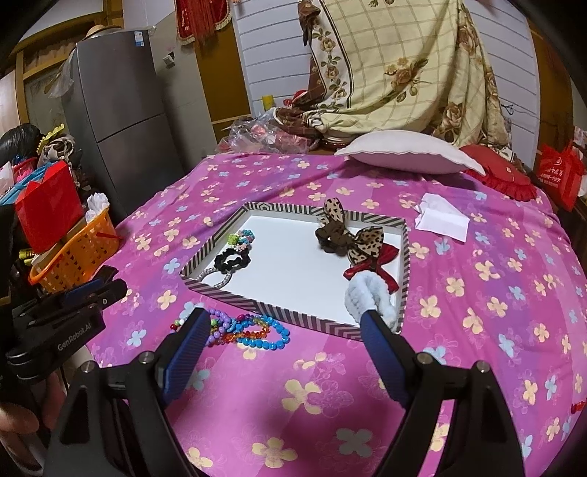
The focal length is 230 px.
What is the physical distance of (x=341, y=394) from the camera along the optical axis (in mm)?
204

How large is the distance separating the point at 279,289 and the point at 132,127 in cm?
135.5

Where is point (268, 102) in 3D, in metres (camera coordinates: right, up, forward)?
(-0.089, 0.856, 1.091)

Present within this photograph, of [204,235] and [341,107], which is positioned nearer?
[204,235]

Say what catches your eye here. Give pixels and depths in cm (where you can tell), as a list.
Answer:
- pale blue fluffy band (367, 294)
- striped-rim white tray (294, 316): 26.2 cm
- black scrunchie (232, 261): 36.8 cm
- red bow (387, 252): 33.1 cm

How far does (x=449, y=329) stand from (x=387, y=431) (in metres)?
0.154

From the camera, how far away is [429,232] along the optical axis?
36.9cm

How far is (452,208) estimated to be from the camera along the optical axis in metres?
0.392

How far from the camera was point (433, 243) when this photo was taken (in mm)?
347

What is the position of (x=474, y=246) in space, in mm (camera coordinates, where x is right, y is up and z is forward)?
(364, 9, 312)

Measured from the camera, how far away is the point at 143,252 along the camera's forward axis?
45.8cm

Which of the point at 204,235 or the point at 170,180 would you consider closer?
the point at 204,235

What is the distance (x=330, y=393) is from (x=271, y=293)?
16.8 centimetres

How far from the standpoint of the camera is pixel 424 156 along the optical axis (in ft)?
1.508

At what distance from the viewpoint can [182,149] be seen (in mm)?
1621

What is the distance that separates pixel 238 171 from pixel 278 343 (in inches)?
25.66

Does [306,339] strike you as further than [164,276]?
No

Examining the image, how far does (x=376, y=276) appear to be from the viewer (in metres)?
0.262
